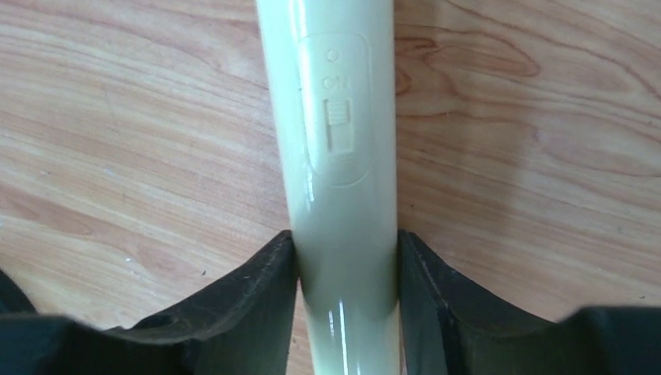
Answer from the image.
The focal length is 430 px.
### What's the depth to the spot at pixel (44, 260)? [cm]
20.4cm

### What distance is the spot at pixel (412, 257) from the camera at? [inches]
4.4in

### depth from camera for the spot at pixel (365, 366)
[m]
0.137m

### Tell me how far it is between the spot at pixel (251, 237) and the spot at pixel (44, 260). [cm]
11.1cm

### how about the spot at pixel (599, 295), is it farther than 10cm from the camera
Yes

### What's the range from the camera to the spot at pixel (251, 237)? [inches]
6.6in

